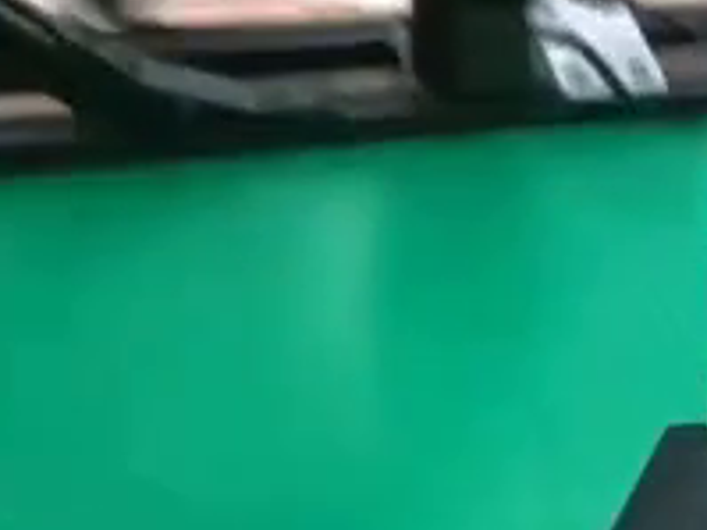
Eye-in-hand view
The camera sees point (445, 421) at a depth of 0.407 m.
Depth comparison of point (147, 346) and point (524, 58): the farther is point (524, 58).
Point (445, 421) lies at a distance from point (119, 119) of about 0.187 m.
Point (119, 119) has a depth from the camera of 0.496 m.
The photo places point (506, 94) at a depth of 0.513 m.
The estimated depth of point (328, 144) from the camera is 0.509 m.
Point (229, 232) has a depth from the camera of 0.474 m.
